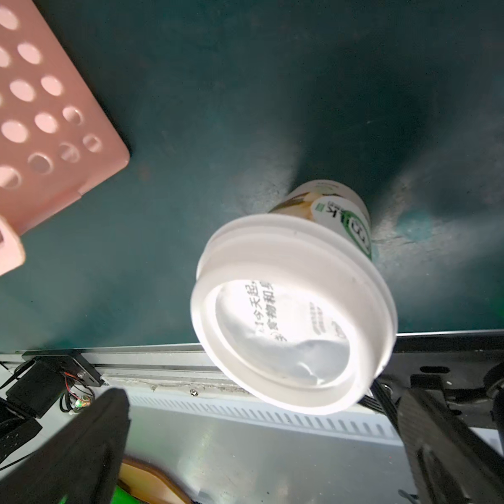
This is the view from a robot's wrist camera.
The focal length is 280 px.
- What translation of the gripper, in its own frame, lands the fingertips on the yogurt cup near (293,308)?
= Right: 1.0 cm, up: 3.4 cm, forward: 0.6 cm.
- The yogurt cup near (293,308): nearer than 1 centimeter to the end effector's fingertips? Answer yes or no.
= No.
